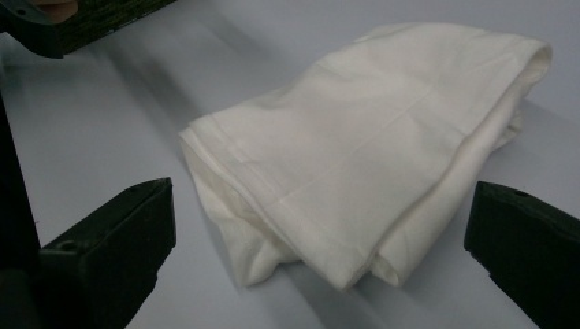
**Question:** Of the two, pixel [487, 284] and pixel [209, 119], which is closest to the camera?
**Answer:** pixel [487, 284]

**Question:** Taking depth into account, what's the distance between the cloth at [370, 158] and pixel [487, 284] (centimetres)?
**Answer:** 8.8

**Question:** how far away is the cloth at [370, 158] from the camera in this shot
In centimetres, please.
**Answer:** 16.9

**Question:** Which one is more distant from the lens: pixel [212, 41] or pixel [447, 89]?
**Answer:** pixel [212, 41]

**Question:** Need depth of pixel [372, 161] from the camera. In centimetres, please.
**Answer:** 16.8

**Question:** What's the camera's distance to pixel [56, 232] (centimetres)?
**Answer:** 20.3

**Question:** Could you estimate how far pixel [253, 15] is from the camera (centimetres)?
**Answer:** 31.4

